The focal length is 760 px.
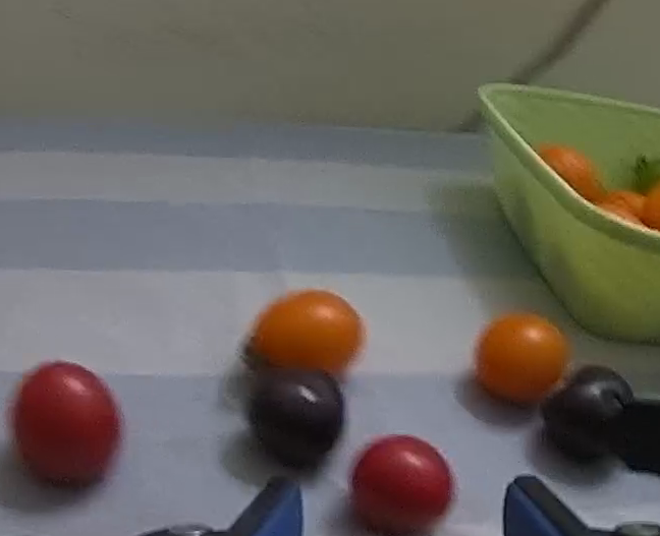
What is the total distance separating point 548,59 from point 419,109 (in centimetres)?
9.4

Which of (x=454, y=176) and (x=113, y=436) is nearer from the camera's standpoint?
(x=113, y=436)

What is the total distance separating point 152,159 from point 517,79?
248 millimetres

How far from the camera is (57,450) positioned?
17.7 cm

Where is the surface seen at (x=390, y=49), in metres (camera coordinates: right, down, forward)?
(0.035, -0.136, 0.456)

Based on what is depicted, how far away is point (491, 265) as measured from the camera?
321 millimetres

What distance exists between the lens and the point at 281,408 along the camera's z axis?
0.649 feet

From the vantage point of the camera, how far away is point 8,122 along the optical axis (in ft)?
1.343

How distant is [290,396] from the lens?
0.653ft

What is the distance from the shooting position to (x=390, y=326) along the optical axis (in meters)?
0.273

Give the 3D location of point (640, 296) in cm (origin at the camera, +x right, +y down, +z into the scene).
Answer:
(11.3, 1.0, 26.2)

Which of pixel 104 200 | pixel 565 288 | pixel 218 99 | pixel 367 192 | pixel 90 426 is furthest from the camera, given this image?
pixel 218 99

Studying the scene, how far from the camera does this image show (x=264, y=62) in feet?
1.459

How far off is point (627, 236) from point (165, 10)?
0.295 m

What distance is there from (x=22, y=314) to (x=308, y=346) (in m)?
0.104

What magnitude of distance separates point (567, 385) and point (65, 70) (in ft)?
1.111

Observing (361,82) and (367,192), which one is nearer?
(367,192)

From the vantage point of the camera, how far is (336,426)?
7.90 inches

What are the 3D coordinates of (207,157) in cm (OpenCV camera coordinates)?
(-6.4, -5.8, 39.0)

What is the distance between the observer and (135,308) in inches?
10.30

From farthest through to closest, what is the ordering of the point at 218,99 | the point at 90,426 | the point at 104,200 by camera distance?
the point at 218,99 > the point at 104,200 > the point at 90,426

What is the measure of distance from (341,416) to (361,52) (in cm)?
30.6
